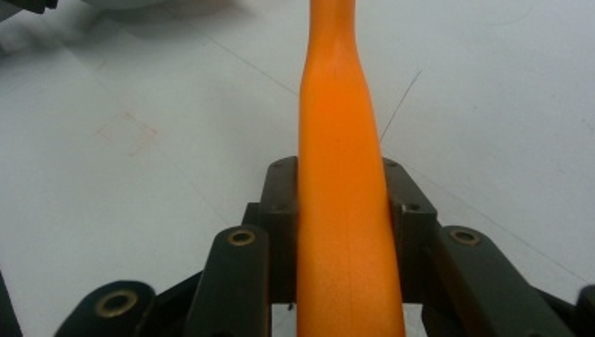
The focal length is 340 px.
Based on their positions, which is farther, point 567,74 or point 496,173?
point 567,74

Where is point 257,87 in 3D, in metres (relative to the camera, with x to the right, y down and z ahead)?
(-0.029, -0.058, 0.241)

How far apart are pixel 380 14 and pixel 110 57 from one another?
233mm

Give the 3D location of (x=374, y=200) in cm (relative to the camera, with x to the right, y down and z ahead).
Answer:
(1.9, 0.8, 8.4)

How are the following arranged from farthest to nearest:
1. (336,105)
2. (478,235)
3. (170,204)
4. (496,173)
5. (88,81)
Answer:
(88,81)
(170,204)
(496,173)
(336,105)
(478,235)

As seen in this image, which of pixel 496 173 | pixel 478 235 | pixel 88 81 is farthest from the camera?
pixel 88 81

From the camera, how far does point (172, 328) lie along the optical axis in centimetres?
6.3

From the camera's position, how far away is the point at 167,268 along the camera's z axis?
0.17 m

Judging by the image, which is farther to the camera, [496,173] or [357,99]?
[496,173]

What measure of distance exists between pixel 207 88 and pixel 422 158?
15.9cm

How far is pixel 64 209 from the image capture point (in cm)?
20.7

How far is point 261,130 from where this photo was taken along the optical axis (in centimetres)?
21.8

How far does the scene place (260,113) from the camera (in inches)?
8.91

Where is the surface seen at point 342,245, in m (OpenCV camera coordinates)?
(0.010, 0.018, 0.077)

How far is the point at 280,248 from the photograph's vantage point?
79 mm

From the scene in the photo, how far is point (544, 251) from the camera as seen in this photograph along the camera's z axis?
0.15 metres

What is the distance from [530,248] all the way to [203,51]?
259 millimetres

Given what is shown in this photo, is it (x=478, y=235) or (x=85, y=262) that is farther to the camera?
(x=85, y=262)

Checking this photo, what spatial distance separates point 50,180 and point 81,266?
0.08 meters

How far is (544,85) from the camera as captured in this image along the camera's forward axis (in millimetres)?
201

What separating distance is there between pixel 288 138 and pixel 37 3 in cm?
23.8

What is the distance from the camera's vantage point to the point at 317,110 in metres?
0.10

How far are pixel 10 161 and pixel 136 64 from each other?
4.55 inches
